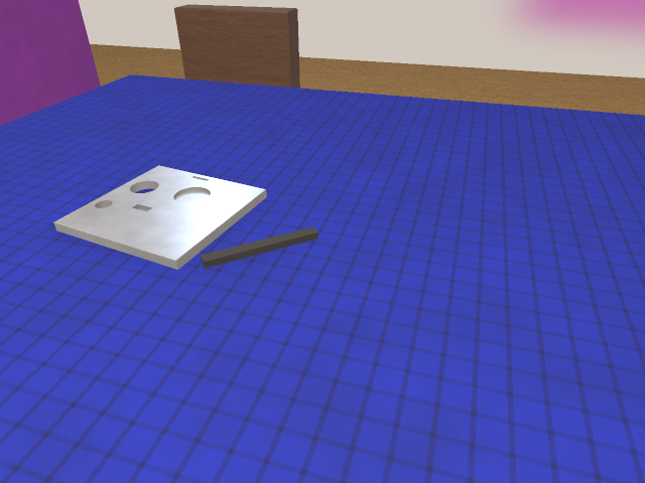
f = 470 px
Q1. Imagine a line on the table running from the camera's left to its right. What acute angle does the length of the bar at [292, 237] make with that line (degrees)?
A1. 25°

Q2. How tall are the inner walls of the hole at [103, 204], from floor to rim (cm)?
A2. 0.7 centimetres

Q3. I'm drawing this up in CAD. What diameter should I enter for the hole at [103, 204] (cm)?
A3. 1.8 centimetres

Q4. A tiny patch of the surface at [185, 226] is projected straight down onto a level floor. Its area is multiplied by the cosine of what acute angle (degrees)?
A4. 0°

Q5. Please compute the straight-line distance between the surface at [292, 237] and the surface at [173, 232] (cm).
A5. 11.6 centimetres

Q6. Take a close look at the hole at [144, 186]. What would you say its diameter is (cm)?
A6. 3.2 centimetres

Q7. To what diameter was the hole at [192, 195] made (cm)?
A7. 4.0 centimetres

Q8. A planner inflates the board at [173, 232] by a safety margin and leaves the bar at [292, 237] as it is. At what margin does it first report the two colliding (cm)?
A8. 1.1 centimetres

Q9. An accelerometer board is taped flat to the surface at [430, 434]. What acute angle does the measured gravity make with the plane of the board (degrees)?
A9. 90°

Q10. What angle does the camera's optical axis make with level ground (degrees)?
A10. 33°

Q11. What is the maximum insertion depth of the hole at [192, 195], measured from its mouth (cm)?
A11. 0.4 centimetres

